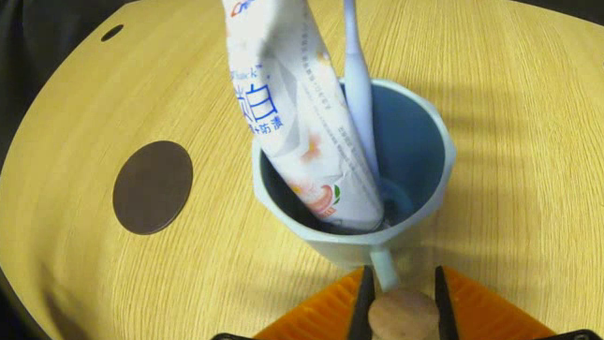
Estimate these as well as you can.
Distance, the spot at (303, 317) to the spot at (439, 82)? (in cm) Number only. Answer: 24.1
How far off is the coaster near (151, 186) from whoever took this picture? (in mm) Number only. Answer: 252
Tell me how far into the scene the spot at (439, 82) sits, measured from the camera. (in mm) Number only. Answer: 242
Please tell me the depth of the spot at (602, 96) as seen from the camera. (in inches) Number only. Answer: 7.3
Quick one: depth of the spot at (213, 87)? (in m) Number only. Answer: 0.297
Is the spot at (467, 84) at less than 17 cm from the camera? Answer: No.
